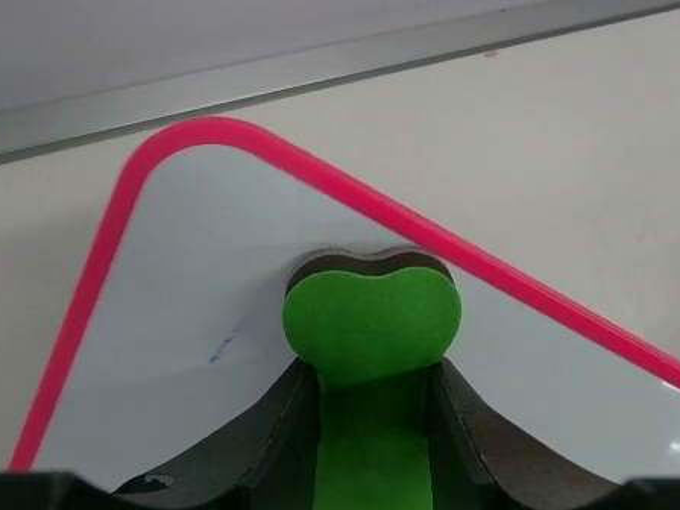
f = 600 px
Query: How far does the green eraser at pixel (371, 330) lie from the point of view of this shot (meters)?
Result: 0.126 meters
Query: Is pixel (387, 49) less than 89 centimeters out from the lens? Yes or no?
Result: Yes
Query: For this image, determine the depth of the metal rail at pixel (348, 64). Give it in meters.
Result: 0.363 meters
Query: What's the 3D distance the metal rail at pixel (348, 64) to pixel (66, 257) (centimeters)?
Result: 19.1 centimeters
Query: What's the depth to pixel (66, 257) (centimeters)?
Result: 29.9 centimeters
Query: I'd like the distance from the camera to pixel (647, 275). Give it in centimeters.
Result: 37.4 centimeters
